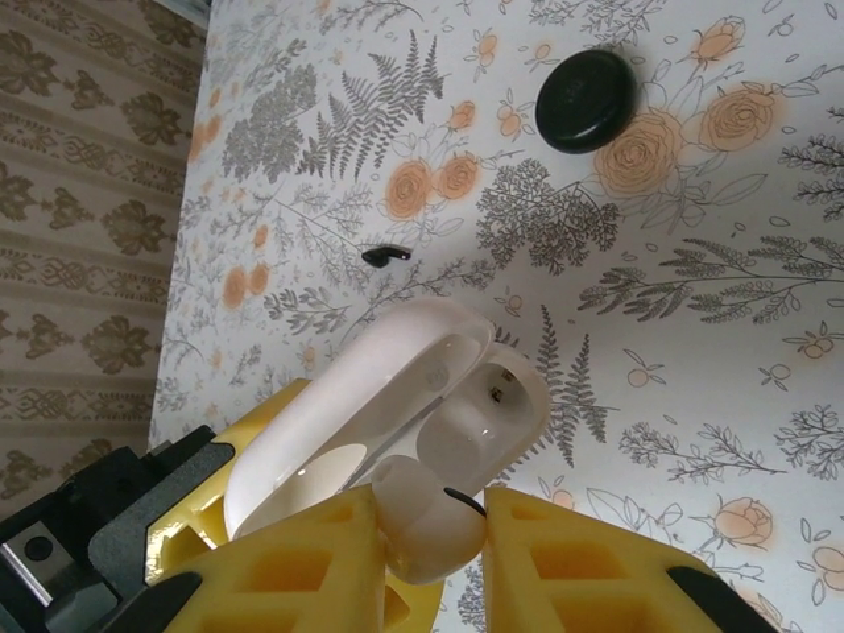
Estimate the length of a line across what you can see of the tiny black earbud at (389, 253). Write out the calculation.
Physical span ≈ 2.8 cm
Opposite edges: (365, 261), (406, 249)
Span in the image = √((406 − 365)² + (261 − 249)²) = 43 px
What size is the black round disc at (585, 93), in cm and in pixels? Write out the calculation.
Physical span ≈ 4.7 cm
Opposite edges: (585, 52), (585, 150)
Span in the image = 150 − 52 = 98 px
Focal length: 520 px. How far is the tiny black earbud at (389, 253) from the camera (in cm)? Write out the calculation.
Depth = focal length × physical span / span in the image = 520 × 2.8 / 43 = 33.9 cm
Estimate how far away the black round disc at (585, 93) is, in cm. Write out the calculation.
Depth = focal length × physical span / span in the image = 520 × 4.7 / 98 = 24.9 cm
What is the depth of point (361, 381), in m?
0.083
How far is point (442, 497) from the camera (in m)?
0.086
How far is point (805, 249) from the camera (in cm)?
19.0
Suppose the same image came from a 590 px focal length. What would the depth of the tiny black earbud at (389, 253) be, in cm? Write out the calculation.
Depth = focal length × physical span / span in the image = 590 × 2.8 / 43 = 38.4 cm
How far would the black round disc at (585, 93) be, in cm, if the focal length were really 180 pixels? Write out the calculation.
Depth = focal length × physical span / span in the image = 180 × 4.7 / 98 = 8.6 cm
